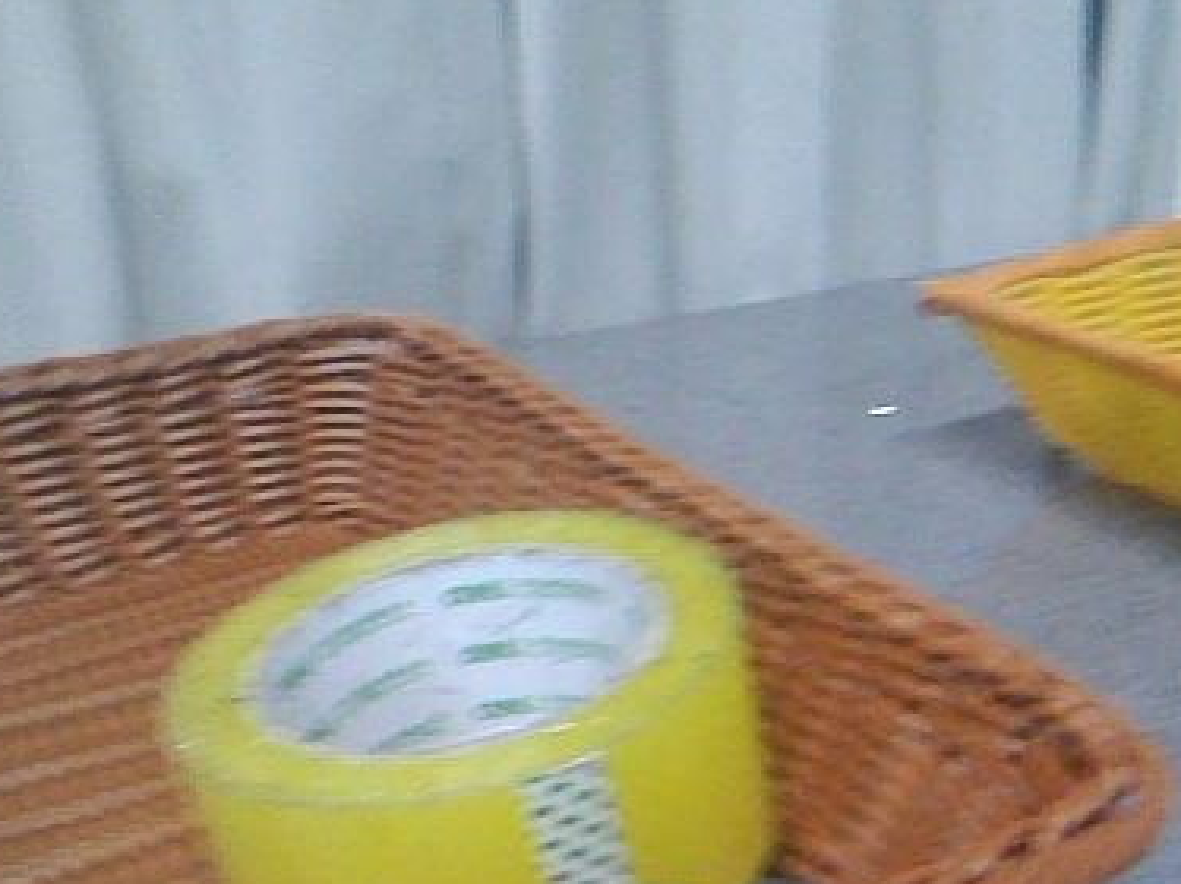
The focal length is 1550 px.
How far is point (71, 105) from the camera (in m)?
0.58
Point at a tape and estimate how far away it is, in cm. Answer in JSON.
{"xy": [462, 882], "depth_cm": 25.9}
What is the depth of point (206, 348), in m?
0.46
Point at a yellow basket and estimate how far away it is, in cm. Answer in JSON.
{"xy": [1157, 301], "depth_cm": 56.7}
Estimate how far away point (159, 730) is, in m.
0.39
